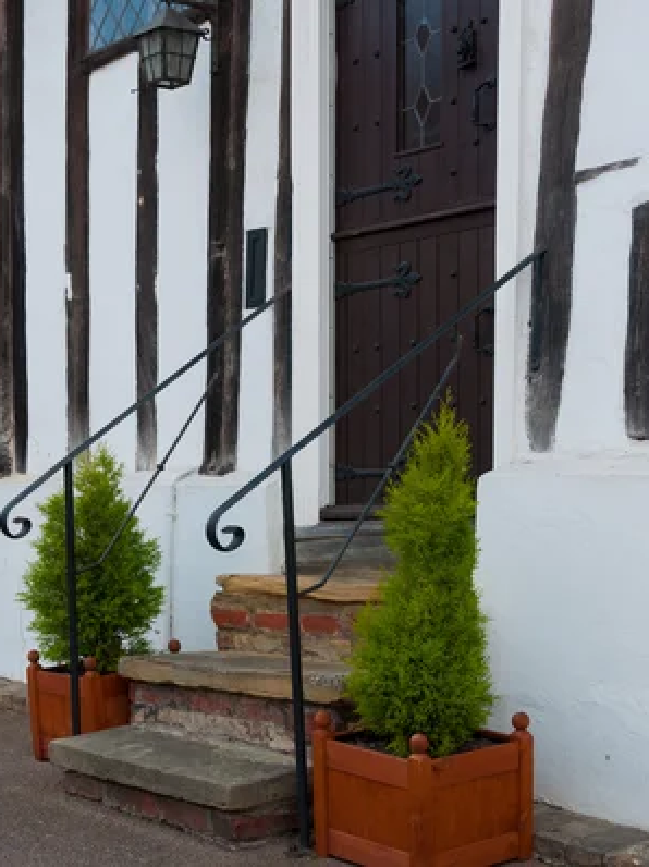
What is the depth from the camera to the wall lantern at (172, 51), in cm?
533.2
